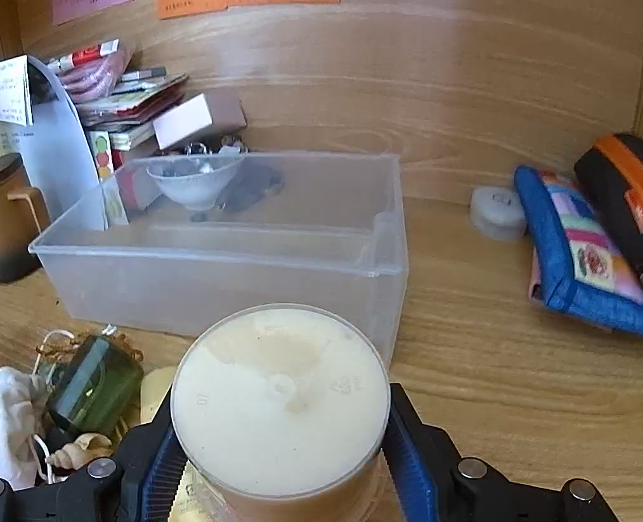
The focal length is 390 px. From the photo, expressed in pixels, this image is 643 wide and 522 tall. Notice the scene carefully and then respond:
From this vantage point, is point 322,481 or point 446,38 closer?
point 322,481

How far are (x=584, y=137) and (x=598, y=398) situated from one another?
10.42 inches

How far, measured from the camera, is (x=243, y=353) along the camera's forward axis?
10.4 centimetres

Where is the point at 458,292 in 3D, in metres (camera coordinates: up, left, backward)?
(-0.024, -0.108, -0.297)

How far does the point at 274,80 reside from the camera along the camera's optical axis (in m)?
0.39

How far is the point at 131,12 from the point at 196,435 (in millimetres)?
481

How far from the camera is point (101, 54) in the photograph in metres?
0.34

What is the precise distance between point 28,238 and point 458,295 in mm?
397

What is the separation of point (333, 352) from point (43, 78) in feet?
1.23

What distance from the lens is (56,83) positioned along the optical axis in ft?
0.92

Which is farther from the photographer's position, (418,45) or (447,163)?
(447,163)

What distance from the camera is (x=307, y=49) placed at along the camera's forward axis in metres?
0.36

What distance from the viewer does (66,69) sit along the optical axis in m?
0.34

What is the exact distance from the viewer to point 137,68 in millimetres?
403

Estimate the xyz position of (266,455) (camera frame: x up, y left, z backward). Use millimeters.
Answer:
(-47, 13, -85)

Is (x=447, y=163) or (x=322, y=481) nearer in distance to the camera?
(x=322, y=481)

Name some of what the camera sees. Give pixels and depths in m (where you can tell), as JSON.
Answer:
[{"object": "green jar", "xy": [94, 381], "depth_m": 0.175}, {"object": "clear plastic bin", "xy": [226, 254]}, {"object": "wooden desk", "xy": [511, 393], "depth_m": 0.217}, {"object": "small glass bowl", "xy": [195, 182]}, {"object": "orange zip", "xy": [638, 204]}, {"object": "blue patchwork pouch", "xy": [581, 254], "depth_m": 0.234}]

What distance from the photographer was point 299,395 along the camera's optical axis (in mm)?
98
